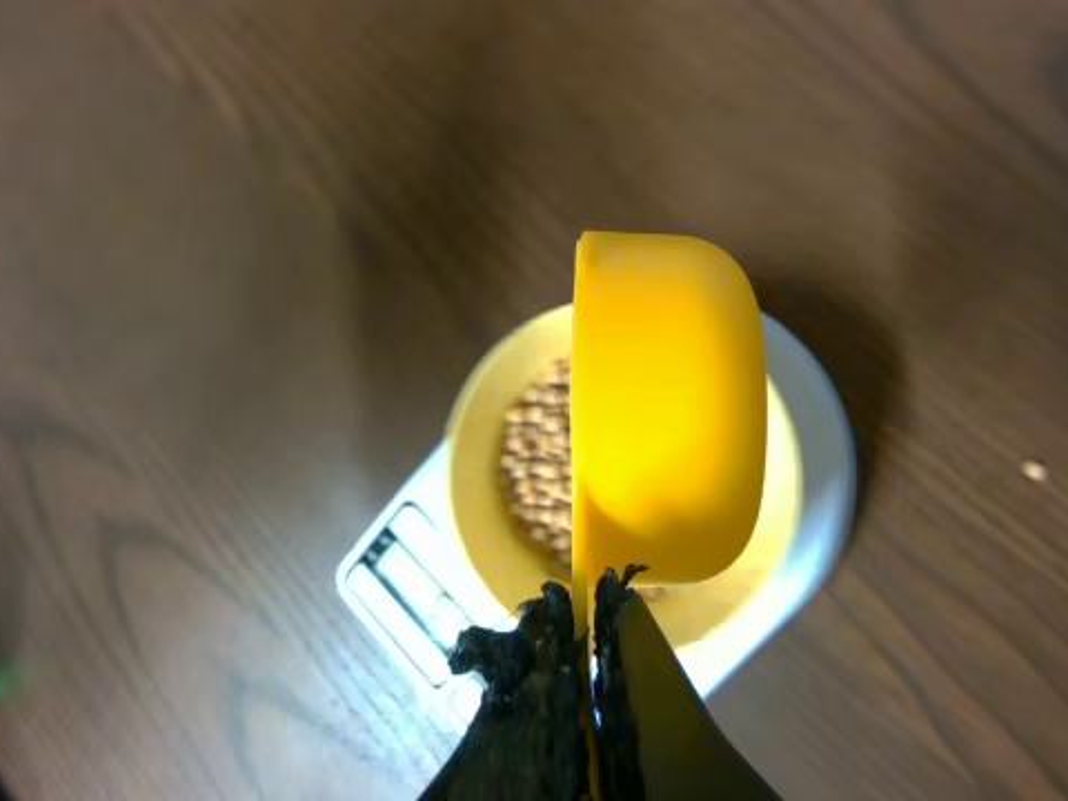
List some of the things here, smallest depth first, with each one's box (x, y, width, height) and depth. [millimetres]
1. yellow bowl: [447, 305, 356, 342], 259 mm
2. white kitchen scale: [336, 314, 521, 416], 325 mm

